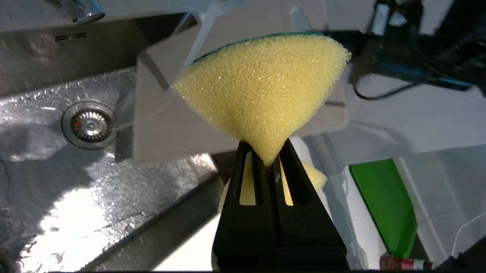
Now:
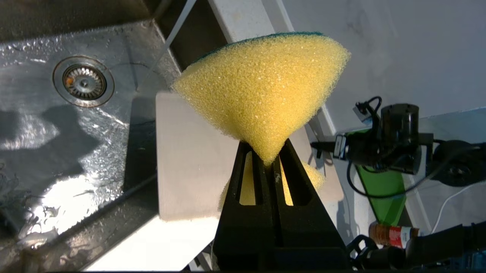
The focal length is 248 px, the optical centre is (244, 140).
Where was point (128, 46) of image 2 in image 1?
[133, 88]
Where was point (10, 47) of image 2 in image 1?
[22, 97]
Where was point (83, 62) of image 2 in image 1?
[91, 106]
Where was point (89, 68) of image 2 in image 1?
[96, 111]
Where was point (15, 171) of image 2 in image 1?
[22, 218]
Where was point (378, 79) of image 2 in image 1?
[378, 112]
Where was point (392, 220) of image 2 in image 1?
[403, 251]
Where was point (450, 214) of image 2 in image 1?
[467, 242]
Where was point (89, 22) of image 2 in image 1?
[96, 69]
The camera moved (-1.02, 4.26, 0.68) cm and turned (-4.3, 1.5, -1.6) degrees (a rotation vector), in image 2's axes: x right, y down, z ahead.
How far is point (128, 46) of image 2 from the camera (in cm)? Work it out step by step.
In image 1: (133, 88)
Lens distortion: small
Without the rotation = (133, 88) rotated by (4.3, -1.5, 1.6) degrees = (125, 64)
Parallax in y = 64 - 46 = 18 px
Pixels from centre = 64 - 140 = -76 px
Depth = (focal length * move down - pixels from centre * move ahead) / parallax = (248 * 4.26 - (-76) * 0.68) / 18 = (1056.48 - (-51.68)) / 18 = 1108.16 / 18 = 61.6 cm
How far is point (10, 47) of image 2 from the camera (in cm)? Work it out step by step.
In image 1: (22, 97)
Lens distortion: too large to triangulate
Estimated depth: about 46.6 cm
